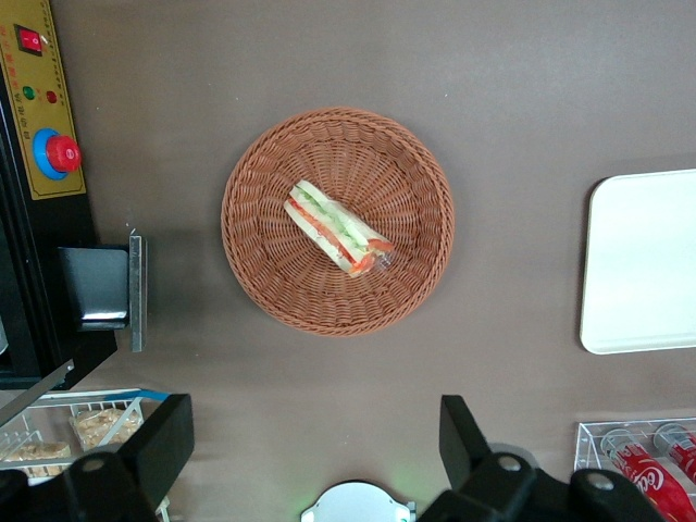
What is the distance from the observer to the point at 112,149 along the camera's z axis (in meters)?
0.557

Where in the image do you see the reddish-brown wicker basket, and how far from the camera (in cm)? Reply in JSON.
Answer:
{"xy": [419, 278], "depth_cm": 56.3}

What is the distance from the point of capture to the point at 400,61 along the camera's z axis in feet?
1.715

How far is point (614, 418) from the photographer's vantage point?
26.61 inches

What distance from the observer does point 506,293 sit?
2.014 ft

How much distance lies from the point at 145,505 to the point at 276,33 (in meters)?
0.547

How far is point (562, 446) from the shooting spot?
69.3 centimetres

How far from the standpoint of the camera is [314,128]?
0.513 meters

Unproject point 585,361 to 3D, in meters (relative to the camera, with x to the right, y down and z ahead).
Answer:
(0.361, 0.146, 0.645)

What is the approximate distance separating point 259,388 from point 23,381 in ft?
0.991

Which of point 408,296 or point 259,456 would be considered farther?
point 259,456

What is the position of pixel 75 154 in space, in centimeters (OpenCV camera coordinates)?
(-33.4, -13.6, 50.8)

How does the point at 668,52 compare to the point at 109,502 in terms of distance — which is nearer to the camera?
the point at 109,502

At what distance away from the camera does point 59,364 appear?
0.502 m

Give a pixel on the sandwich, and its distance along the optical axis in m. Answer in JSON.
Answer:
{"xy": [334, 228], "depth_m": 0.491}

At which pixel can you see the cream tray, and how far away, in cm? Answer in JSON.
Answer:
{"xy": [643, 261], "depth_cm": 59.2}

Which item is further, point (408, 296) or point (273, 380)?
point (273, 380)

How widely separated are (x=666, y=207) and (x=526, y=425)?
0.385m

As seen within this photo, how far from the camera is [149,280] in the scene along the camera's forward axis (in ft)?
2.007

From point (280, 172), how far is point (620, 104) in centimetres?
44.5
